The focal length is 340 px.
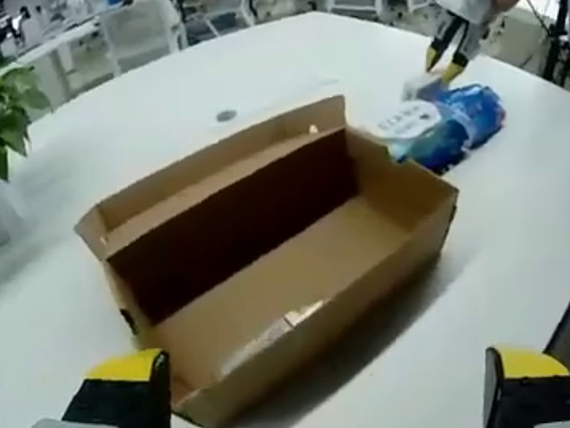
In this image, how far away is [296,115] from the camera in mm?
453

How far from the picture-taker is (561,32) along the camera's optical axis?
65.3 centimetres

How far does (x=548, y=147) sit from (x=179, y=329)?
0.605 metres

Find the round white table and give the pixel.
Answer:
(3,348)

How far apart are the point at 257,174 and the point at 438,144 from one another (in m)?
0.241

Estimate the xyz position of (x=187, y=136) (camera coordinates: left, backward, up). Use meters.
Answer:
(0.174, -0.572, 0.135)

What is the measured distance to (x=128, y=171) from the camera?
525 mm

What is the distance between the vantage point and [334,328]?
251 mm

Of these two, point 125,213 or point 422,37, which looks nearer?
point 125,213

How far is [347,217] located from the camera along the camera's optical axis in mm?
387

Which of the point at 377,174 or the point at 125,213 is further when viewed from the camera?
the point at 125,213

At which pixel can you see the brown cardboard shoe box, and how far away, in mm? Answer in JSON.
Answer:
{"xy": [259, 249], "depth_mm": 372}

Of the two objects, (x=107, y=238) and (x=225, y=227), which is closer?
(x=225, y=227)

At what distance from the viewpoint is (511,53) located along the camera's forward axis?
85.53 inches

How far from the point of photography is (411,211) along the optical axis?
0.345 metres

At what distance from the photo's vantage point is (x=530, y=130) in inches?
18.68

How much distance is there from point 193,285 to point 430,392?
25.1cm

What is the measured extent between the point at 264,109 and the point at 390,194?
0.335 metres

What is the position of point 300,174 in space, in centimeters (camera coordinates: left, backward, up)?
(-1.7, -36.1, 4.2)
